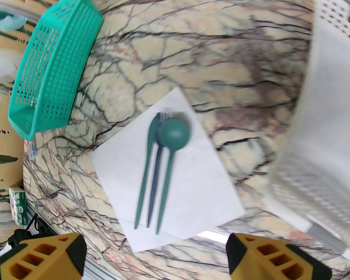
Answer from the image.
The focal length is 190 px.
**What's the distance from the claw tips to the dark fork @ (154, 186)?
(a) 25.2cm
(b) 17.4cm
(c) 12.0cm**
b

